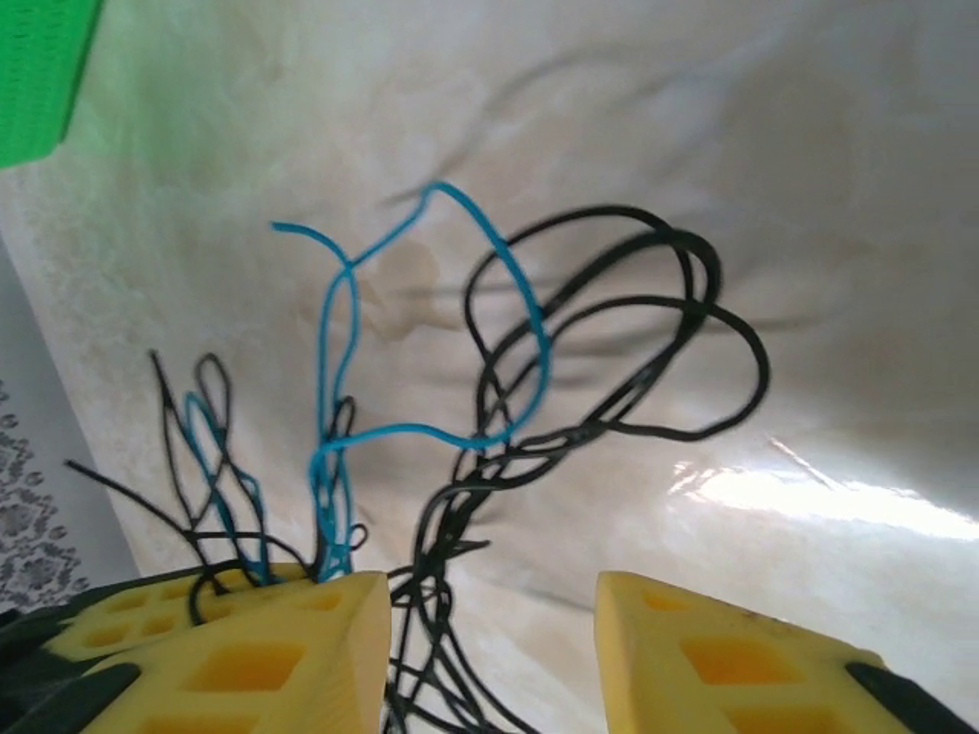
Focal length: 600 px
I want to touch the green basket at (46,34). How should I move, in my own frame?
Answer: left: 16.9 cm, up: 9.0 cm, forward: 19.4 cm
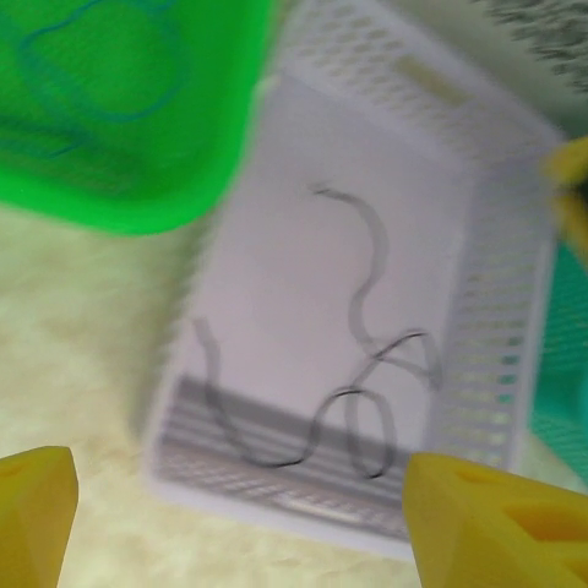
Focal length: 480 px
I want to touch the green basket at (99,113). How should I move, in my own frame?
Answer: left: 9.3 cm, up: 4.2 cm, forward: 26.8 cm
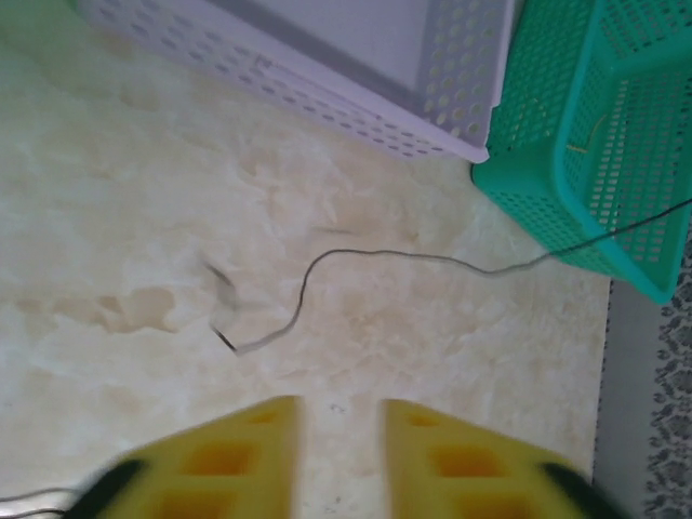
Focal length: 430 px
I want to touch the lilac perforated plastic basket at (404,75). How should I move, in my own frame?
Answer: right: 5.1 cm, up: 5.8 cm, forward: 31.3 cm
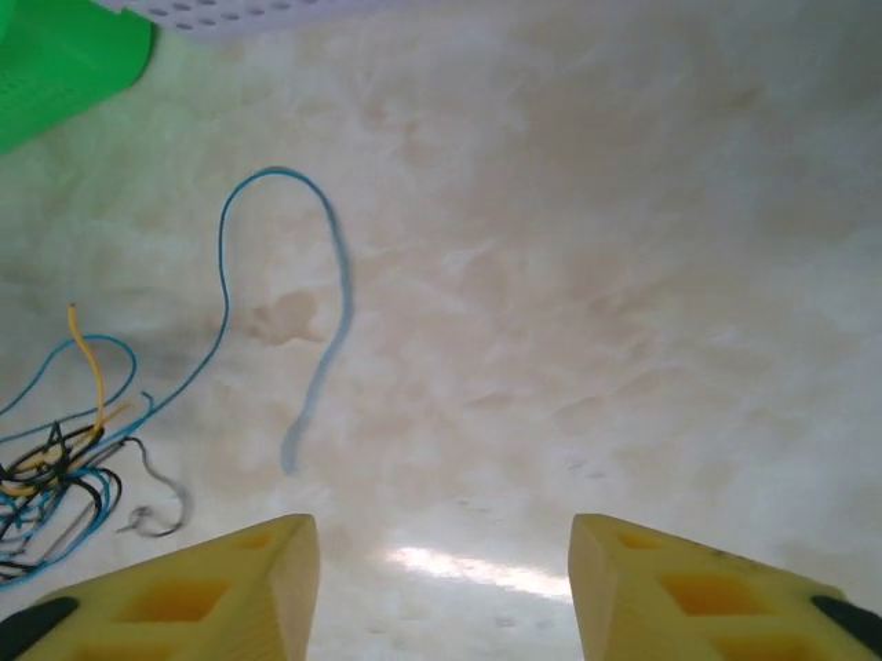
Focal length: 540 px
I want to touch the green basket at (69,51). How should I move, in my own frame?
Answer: left: 17.9 cm, up: 8.4 cm, forward: 22.5 cm
